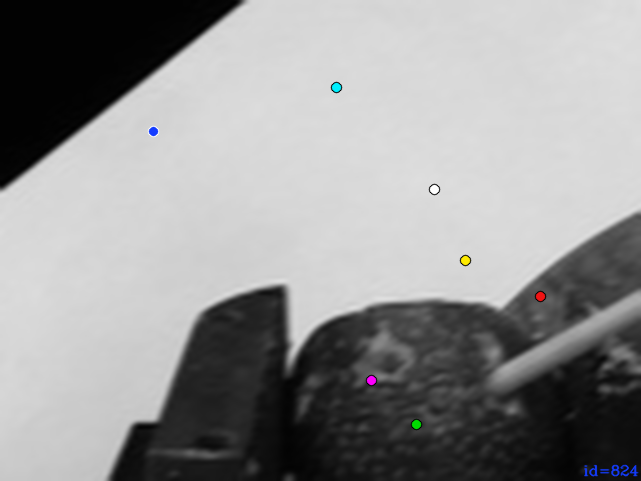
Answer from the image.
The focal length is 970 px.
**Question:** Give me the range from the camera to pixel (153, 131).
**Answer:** 47.6 centimetres

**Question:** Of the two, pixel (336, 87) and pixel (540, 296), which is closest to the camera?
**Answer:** pixel (540, 296)

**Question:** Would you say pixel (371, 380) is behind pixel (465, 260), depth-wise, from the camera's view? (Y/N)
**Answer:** N

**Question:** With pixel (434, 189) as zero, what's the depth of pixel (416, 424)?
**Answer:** -26.1 centimetres

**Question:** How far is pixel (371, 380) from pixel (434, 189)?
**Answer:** 26.4 centimetres

